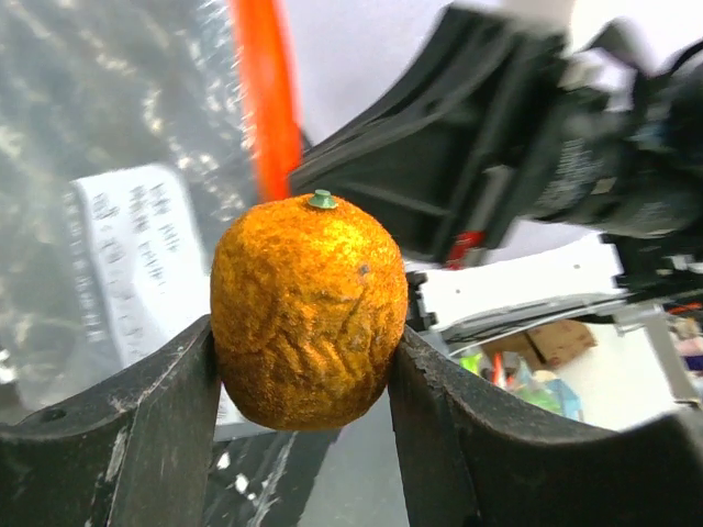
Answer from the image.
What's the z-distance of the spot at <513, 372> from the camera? 99.4 cm.
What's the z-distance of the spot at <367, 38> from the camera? 65.9 cm.
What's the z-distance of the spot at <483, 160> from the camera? 19.2 cm.
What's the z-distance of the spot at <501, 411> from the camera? 7.8 cm.
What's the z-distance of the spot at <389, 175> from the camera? 20.0 cm.
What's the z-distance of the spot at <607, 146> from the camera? 20.6 cm.
